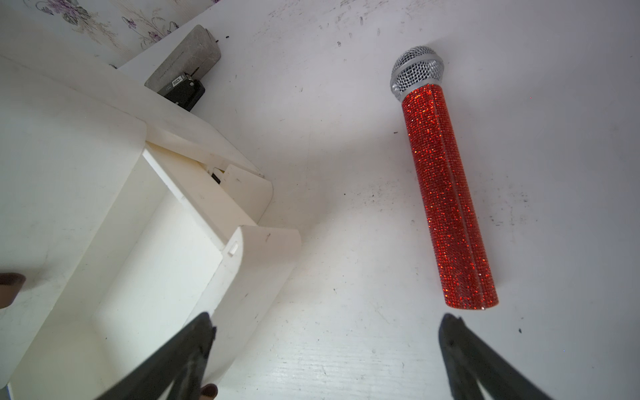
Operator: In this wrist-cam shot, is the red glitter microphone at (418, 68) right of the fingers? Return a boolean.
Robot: true
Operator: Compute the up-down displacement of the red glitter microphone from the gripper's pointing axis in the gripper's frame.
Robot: 9.6 cm up.
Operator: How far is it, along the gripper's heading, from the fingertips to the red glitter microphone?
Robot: Approximately 18.1 cm.
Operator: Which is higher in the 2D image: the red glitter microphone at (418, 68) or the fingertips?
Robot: The red glitter microphone at (418, 68).
